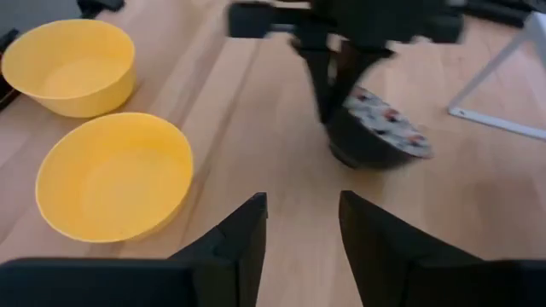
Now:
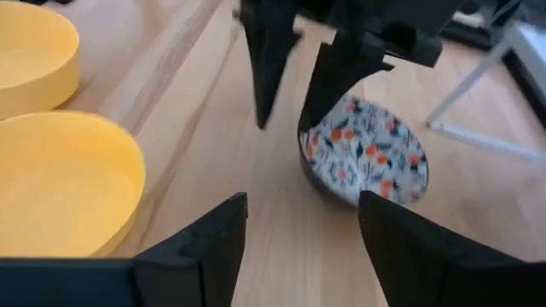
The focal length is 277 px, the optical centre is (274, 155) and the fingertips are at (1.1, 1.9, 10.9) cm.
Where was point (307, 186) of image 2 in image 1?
[333, 164]
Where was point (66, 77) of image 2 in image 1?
[124, 83]
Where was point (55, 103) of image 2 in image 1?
[116, 105]
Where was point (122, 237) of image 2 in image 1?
[175, 214]
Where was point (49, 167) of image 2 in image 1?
[117, 159]
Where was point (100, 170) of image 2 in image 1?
[155, 159]
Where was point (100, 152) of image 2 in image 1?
[154, 145]
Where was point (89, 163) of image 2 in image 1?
[146, 154]
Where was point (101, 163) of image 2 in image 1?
[156, 153]
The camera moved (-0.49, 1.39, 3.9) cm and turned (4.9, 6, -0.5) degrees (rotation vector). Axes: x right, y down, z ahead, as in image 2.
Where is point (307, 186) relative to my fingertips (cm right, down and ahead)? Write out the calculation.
Match in image 1: (333, 164)
Lens distortion: small
Corrected for the turn = (333, 164) rotated by (-4.9, -6, 0.5) degrees = (303, 188)
Shift in x = 303 - 307 = -4 px, too small to triangulate
Depth by eye ~ 26.5 cm
Right of the camera = (x - centre x) * depth / focal length = (307 - 274) * 26.5 / 277 = 3.2 cm
Down from the camera = (y - centre y) * depth / focal length = (186 - 155) * 26.5 / 277 = 3.0 cm
Offset = (right, down, depth) - fingertips = (3.2, 3.0, 26.5) - (1.1, 1.9, 10.9) = (2.1, 1.1, 15.6) cm
Is that point where the fingertips would close? no
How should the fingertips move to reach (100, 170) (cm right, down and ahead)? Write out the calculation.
Match in image 1: (155, 159)
Lens distortion: small, but the parallax is too slight for a reliable depth
Depth by eye ~ 22.2 cm
Right of the camera ~ -14.1 cm
Down from the camera ~ 1.2 cm
Offset = (right, down, depth) - fingertips = (-14.1, 1.2, 22.2) - (1.1, 1.9, 10.9) = (-15.2, -0.7, 11.3) cm
Is that point where the fingertips would close? no
